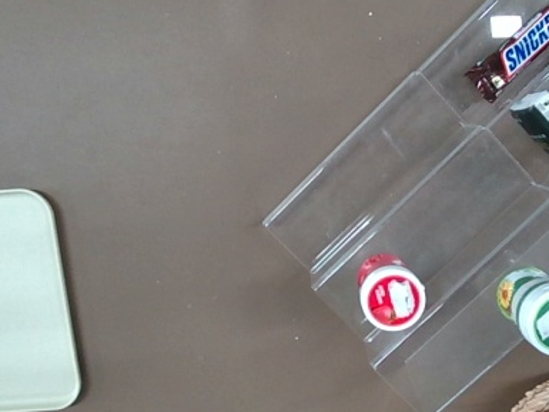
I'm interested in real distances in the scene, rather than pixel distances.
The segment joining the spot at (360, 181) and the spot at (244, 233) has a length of 5 inches.
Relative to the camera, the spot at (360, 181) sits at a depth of 24 inches.
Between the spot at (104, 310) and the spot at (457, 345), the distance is 15 inches.
